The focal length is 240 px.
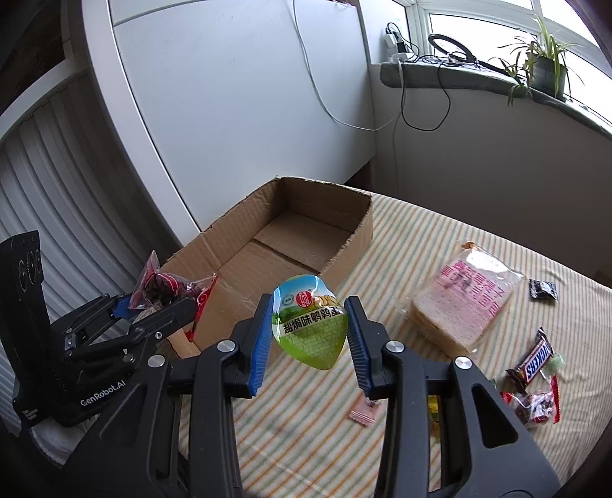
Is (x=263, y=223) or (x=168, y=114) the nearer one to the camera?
(x=168, y=114)

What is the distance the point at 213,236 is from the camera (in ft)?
0.989

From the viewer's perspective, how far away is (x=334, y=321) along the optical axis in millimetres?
108

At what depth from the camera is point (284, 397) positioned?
0.604 feet

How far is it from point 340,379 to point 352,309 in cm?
12.5

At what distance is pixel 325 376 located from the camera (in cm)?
19.3

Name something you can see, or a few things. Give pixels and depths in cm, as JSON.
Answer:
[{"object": "green pouch", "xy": [309, 326], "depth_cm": 10.8}]

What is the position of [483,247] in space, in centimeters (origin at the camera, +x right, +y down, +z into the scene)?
(23.9, 0.8, 25.5)

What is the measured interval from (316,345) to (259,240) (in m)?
0.254

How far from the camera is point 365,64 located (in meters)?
0.539

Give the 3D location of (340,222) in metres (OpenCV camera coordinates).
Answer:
(0.046, -0.027, 0.325)

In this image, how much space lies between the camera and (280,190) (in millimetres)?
366

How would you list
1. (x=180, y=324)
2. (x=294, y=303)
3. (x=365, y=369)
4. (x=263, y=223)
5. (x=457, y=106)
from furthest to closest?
(x=457, y=106) → (x=263, y=223) → (x=180, y=324) → (x=294, y=303) → (x=365, y=369)

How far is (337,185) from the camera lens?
0.298 m

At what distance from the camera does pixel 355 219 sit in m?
0.304

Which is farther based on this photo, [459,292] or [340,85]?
[340,85]

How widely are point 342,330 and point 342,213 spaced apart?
225 mm

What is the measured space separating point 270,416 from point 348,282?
171mm
